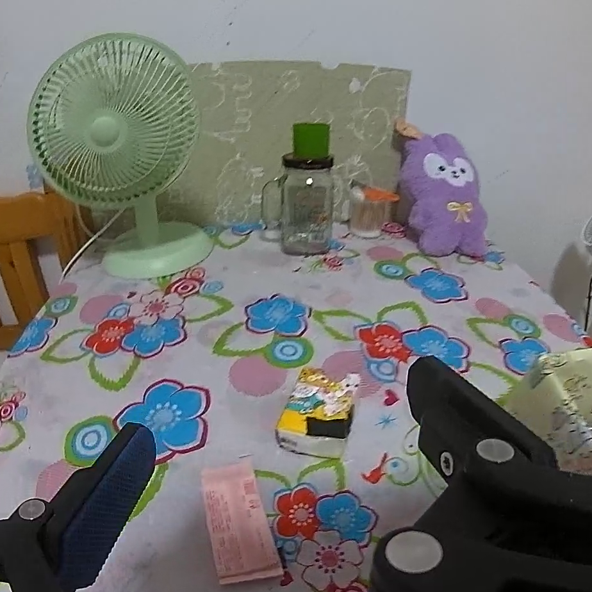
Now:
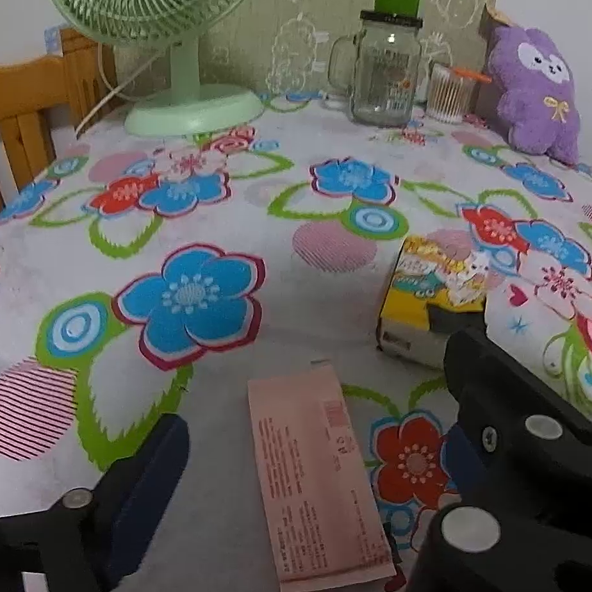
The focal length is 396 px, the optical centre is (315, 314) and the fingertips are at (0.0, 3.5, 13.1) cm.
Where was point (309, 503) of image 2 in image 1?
[233, 535]
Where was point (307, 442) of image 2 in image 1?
[232, 503]
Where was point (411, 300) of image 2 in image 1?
[296, 416]
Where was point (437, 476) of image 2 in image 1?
[314, 521]
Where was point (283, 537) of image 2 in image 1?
[220, 553]
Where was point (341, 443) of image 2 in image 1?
[251, 503]
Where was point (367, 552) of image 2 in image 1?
[266, 561]
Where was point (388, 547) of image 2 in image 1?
[278, 559]
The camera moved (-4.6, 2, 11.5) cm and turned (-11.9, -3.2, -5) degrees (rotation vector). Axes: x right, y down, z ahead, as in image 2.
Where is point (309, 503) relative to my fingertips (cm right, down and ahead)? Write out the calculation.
Same point in image 1: (233, 535)
Lens distortion: too large to triangulate
Depth ≈ 12.6 cm
Right of the camera ≈ -0.2 cm
Down from the camera ≈ 6.5 cm
Offset = (right, down, depth) - fingertips = (-0.2, 6.5, 12.6) - (0.0, 3.5, 13.1) = (-0.2, 3.0, -0.5) cm
Would the fingertips close on that exact spot? no
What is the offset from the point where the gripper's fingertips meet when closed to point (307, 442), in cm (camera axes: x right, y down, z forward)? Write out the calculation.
Same point in image 1: (232, 503)
Lens distortion: too large to triangulate
Depth ≈ 14.3 cm
Right of the camera ≈ -0.3 cm
Down from the camera ≈ 4.8 cm
Offset = (right, down, depth) - fingertips = (-0.3, 4.8, 14.3) - (0.0, 3.5, 13.1) = (-0.3, 1.3, 1.2) cm
Would the fingertips close on that exact spot? maybe
